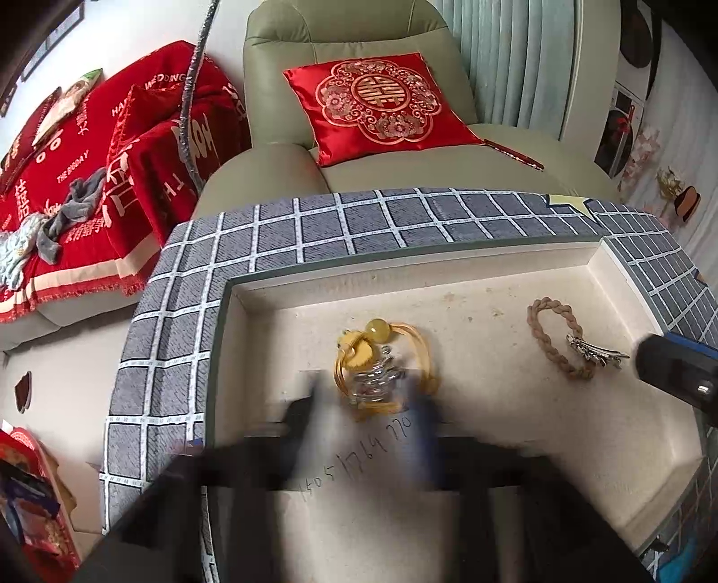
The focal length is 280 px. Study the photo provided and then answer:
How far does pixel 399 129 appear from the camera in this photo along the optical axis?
1.752ft

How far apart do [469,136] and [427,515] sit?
2.440ft

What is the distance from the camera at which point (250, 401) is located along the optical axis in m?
0.13

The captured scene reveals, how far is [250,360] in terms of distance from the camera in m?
0.14

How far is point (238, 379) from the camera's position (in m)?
0.13

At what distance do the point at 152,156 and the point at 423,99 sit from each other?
0.65 meters

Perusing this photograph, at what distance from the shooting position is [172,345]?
161mm

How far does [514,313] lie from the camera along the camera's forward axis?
0.16 m

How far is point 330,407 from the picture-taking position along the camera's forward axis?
5.14 inches

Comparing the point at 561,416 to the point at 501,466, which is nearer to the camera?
the point at 501,466

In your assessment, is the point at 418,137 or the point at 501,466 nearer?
the point at 501,466

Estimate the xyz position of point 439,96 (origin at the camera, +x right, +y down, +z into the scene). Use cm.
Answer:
(20.9, -56.6, 56.5)

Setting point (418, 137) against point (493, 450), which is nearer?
point (493, 450)

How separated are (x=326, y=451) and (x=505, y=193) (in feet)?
0.97

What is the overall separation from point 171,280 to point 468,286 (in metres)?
0.23

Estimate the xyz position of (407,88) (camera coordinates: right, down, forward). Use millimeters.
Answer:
(115, -552, 532)

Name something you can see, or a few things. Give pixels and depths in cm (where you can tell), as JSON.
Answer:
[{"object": "green armchair", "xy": [359, 58]}, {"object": "yellow beaded cord", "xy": [378, 330]}, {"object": "silver heart pendant", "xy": [374, 382], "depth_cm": 13.0}]

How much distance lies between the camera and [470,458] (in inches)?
2.86
